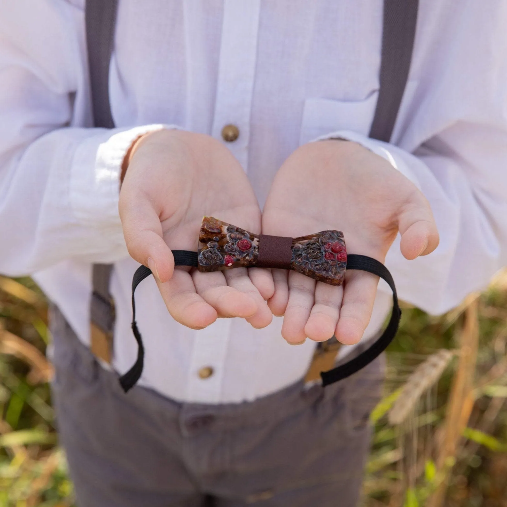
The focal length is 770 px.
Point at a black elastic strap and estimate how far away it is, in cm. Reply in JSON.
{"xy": [326, 375], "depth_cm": 50.3}
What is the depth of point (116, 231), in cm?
54.5
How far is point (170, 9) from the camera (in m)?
0.525
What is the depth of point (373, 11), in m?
0.520
